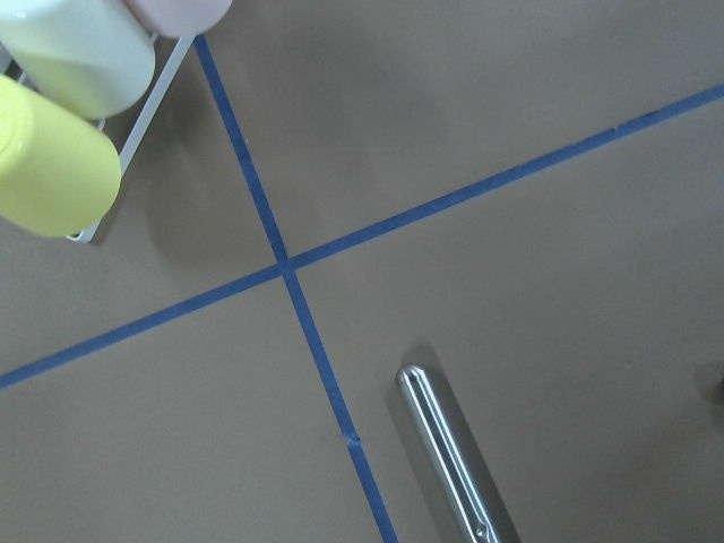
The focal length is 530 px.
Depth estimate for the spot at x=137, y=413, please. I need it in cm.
That's 39.1 cm.
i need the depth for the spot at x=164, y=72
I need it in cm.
Roughly 39.7 cm.
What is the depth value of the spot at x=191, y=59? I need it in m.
The depth is 0.411 m.
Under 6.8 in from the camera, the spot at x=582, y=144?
no
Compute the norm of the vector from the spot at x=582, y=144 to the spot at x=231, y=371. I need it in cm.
About 31.1 cm, straight-line.
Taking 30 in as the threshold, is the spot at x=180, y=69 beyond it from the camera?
no
